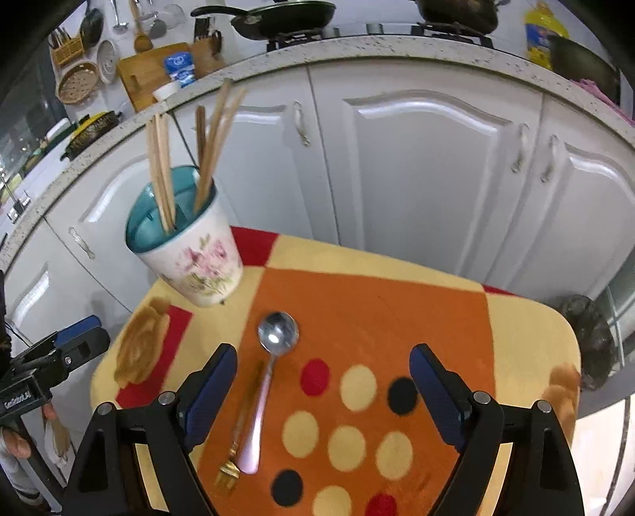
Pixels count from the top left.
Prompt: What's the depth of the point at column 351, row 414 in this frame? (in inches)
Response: The point at column 351, row 414 sits about 7 inches away.

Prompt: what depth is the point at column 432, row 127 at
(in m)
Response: Its depth is about 0.35 metres.

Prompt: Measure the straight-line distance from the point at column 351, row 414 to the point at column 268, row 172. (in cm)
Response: Roughly 60 centimetres in a straight line.

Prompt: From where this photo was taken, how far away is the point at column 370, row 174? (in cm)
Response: Close to 49 centimetres.

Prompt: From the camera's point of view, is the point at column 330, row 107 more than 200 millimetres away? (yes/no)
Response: Yes.

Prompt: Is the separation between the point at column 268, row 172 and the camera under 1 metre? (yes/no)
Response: Yes.

